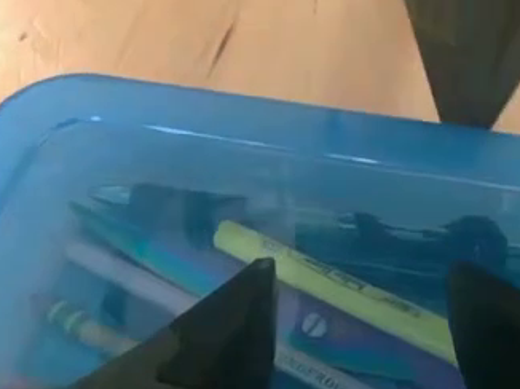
- If we only count the gripper's forward direction, how far is the school supplies at pixel x=321, y=292 from the fingertips? Answer in millimeters. Roughly is fine.
- ~33 mm
- gripper has to go right for the school supplies at pixel x=321, y=292?
- Nope
- quick one: wrist camera frame, up or down for the fingers to point at the school supplies at pixel x=321, y=292
- Down
